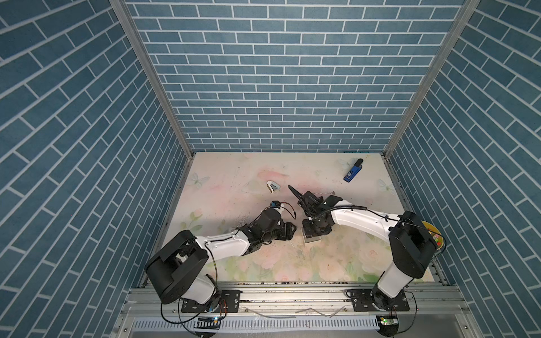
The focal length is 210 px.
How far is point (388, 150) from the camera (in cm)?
124.0
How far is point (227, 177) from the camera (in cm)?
112.4
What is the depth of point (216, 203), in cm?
102.1
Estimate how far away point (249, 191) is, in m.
1.068
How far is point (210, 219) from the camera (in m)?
0.959
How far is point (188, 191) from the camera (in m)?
1.066
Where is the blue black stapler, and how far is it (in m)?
(350, 175), 1.102 m
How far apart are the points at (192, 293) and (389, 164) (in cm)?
120.1
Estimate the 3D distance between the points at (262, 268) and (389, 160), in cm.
98.1
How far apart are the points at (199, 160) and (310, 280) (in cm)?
87.2
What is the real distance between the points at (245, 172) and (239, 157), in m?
0.133
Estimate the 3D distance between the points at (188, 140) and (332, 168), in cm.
84.6
